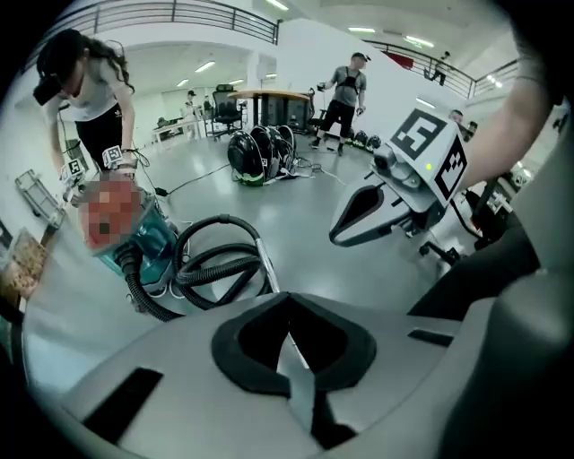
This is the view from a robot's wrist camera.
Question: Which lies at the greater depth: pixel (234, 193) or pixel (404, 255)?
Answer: pixel (234, 193)

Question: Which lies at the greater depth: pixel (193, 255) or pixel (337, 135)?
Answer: pixel (337, 135)

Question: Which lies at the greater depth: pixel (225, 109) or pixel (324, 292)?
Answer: pixel (225, 109)

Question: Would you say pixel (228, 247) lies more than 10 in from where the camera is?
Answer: yep

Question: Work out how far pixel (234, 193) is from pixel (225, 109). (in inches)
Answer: 106.1

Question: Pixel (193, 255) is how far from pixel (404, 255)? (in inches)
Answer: 50.0

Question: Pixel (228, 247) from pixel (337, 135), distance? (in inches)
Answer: 165.4

